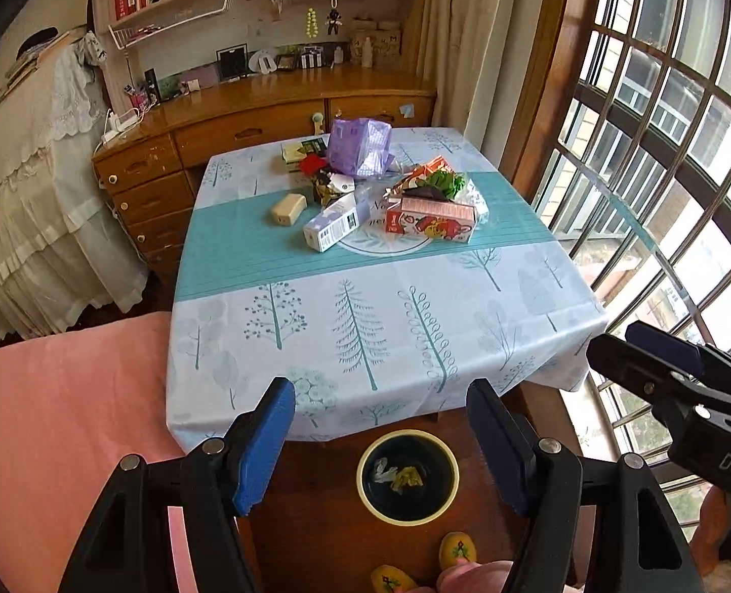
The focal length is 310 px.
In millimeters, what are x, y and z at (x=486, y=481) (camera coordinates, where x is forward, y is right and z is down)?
(849, 397, 617)

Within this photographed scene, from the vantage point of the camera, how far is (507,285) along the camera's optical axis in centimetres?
44.9

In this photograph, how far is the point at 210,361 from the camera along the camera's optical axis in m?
0.374

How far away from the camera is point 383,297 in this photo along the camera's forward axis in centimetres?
43.5

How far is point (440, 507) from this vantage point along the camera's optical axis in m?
0.609

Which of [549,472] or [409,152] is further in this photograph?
[409,152]

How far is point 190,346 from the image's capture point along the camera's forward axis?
38.5cm

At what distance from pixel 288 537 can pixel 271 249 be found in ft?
2.837

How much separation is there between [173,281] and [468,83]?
4.711ft

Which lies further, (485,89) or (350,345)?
(485,89)

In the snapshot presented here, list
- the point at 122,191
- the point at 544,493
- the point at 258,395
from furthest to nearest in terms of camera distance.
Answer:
the point at 122,191
the point at 258,395
the point at 544,493

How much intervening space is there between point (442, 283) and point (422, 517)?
1.864ft

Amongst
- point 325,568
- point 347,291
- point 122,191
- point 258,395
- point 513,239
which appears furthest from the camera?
point 122,191

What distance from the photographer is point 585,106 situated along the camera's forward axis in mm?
597

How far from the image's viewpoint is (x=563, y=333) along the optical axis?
398mm

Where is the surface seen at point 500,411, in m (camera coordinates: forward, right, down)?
(0.091, 0.045, 0.038)

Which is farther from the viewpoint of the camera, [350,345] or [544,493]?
[350,345]

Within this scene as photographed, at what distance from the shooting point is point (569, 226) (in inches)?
48.99

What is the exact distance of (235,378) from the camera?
1.181ft

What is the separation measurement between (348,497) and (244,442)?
952mm

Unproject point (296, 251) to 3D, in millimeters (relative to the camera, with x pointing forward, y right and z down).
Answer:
(488, -110, -73)

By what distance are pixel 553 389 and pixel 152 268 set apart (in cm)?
164.7

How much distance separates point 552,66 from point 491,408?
0.862 m
